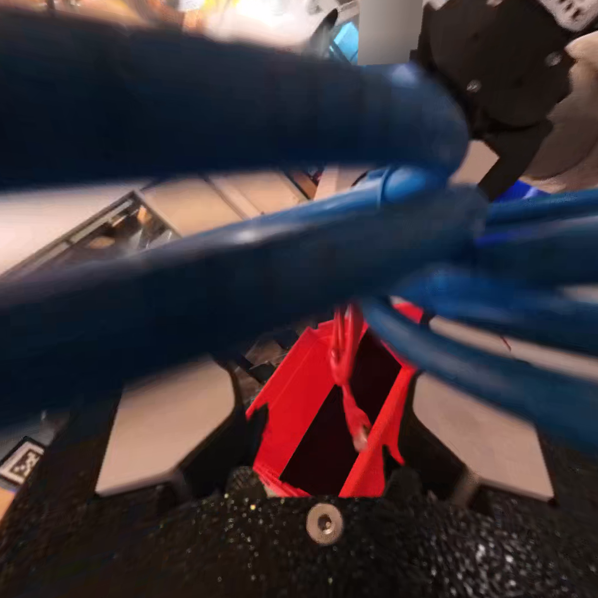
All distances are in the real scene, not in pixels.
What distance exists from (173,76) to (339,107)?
0.019 metres

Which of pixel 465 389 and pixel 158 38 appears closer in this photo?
pixel 158 38

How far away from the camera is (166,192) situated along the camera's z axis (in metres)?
4.364

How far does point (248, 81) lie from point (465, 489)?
76 mm

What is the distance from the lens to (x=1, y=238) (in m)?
3.281

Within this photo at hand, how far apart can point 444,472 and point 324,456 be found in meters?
0.318

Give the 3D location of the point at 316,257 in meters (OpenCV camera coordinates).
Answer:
(0.003, -0.006, 0.044)

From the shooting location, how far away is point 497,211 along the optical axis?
0.248 feet

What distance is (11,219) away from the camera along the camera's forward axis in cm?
337.1

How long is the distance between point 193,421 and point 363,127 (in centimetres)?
6.6

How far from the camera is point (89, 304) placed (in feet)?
0.123

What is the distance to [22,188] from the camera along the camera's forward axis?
0.124 ft

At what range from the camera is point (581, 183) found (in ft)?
0.744

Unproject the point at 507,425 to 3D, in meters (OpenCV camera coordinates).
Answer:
(0.047, 0.028, 0.065)

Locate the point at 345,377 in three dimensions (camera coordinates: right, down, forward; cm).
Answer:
(3.5, 5.8, 22.4)

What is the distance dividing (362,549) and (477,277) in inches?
1.95

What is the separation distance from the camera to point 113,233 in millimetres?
3904

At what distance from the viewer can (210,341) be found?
0.136 feet
